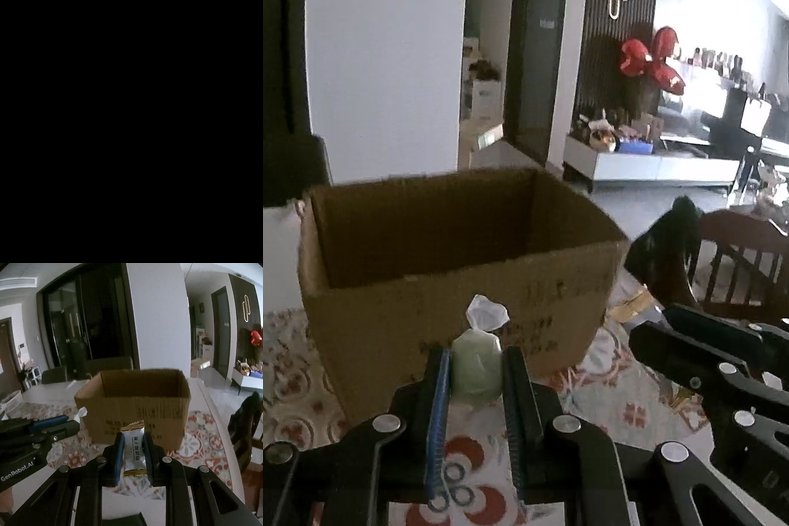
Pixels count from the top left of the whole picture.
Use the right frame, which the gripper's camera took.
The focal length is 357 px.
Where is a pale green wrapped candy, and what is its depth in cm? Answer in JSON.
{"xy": [477, 369], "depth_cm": 11.7}
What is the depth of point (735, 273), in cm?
56.6
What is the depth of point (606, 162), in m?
2.146
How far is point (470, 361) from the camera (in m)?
0.119
